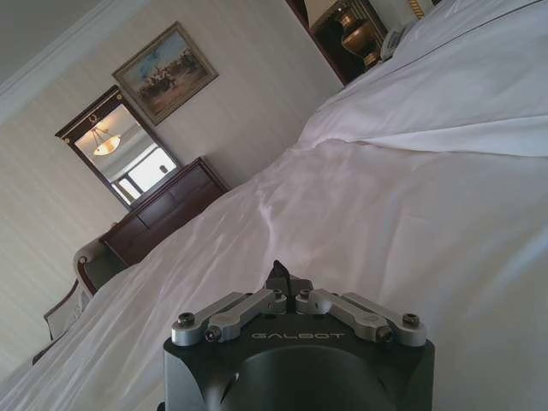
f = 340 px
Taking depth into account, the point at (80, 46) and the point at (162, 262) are 2881 millimeters apart.
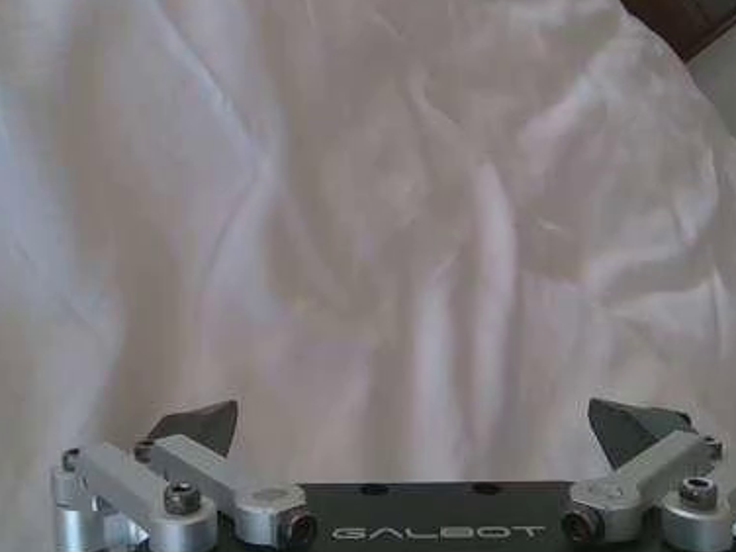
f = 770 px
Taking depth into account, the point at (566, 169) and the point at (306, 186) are 348 millimeters apart.
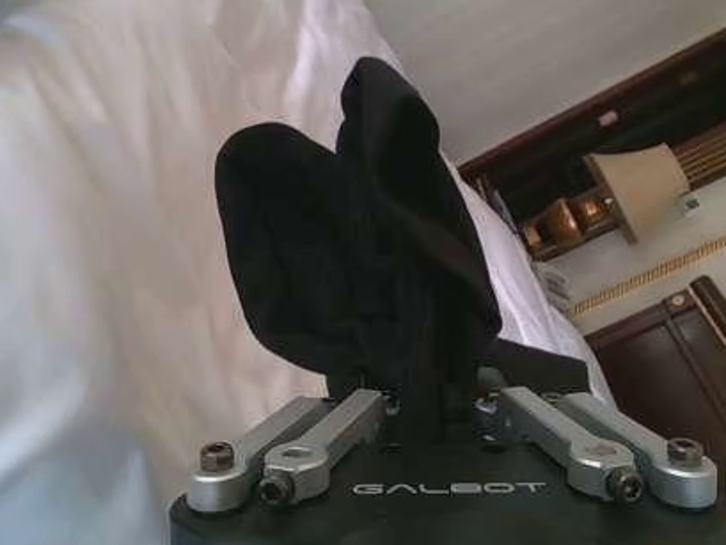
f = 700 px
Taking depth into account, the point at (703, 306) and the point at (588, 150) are 1612 millimeters apart.
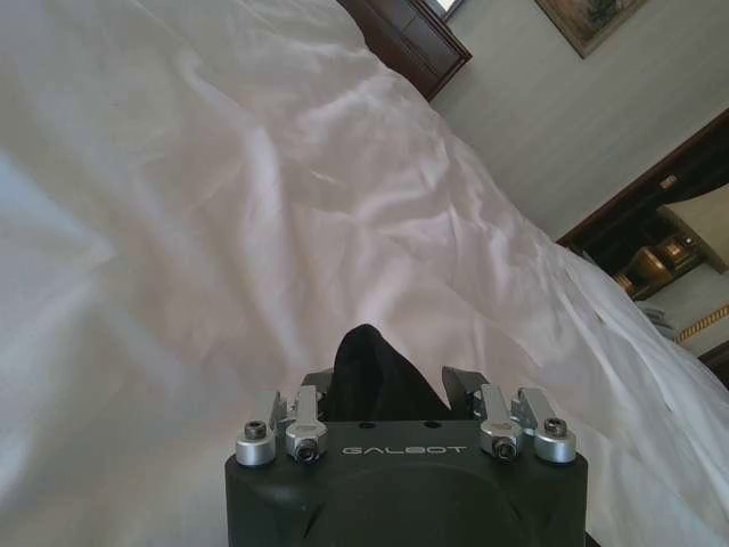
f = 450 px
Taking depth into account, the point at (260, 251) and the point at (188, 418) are 109 millimeters apart.
